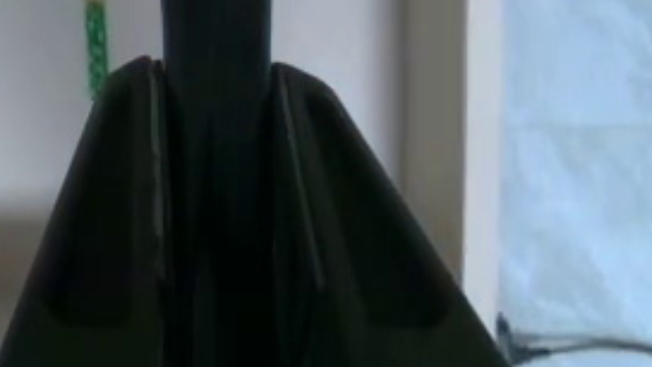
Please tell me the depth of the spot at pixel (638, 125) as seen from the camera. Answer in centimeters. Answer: 100.0 cm.
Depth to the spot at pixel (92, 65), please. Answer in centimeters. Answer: 53.6 cm.
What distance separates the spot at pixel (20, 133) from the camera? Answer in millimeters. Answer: 542 mm.
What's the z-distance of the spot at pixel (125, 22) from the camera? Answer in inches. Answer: 21.7 in.
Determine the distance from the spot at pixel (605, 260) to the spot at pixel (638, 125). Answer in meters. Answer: 0.163 m.
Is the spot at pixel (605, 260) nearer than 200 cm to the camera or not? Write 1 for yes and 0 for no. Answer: 1
